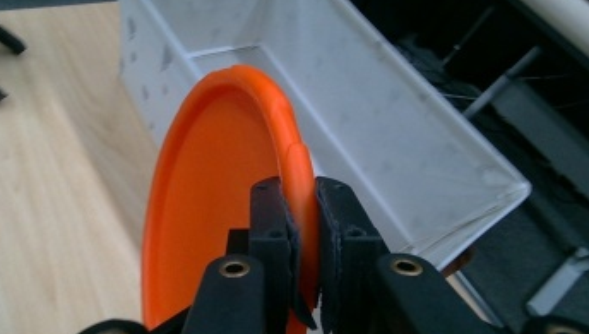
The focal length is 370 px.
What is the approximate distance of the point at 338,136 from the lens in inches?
24.43

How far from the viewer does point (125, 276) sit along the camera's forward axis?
0.401m

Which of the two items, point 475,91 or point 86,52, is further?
point 475,91

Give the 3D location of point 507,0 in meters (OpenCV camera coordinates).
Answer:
(0.593, -0.463, 1.096)

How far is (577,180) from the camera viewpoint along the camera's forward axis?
1542 millimetres

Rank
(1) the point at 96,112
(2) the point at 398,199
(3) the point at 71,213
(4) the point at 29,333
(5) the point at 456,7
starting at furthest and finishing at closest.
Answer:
(5) the point at 456,7 → (2) the point at 398,199 → (1) the point at 96,112 → (3) the point at 71,213 → (4) the point at 29,333

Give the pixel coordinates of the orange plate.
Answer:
(204,208)

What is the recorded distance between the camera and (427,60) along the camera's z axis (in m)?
2.156

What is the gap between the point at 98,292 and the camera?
0.383m

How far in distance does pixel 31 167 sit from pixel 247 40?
40.8cm

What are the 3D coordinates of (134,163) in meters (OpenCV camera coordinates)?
(-0.213, -0.005, 0.482)

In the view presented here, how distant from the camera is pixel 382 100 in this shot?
0.536m

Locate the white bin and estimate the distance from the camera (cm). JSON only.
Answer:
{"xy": [386, 105], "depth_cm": 53.3}

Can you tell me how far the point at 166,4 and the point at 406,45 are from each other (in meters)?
1.926

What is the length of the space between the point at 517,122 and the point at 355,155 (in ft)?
4.404

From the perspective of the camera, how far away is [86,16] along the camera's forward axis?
1.971 ft

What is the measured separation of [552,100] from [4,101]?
5.871 feet

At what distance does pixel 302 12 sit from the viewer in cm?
60.1

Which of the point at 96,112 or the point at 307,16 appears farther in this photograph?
the point at 307,16
